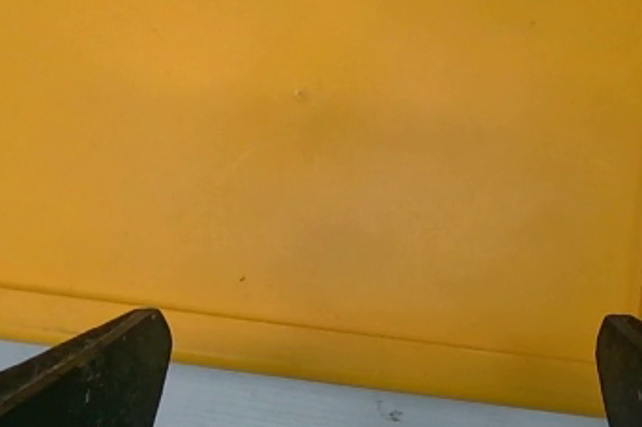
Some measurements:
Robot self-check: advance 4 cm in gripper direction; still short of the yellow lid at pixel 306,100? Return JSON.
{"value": true}
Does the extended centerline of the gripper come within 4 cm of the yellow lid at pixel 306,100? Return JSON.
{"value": true}
